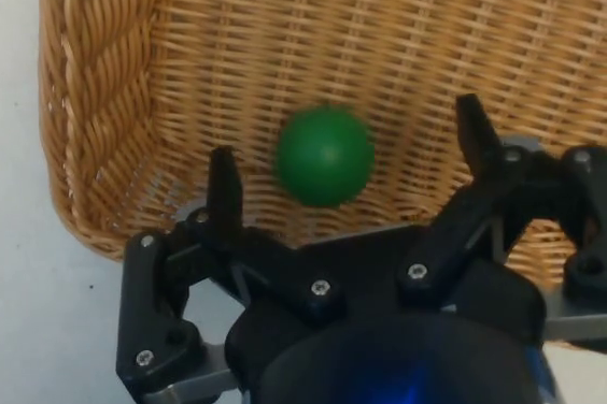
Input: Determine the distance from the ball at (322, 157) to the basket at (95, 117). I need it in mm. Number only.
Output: 96
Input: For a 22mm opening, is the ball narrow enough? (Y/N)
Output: N
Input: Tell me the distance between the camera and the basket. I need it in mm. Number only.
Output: 268
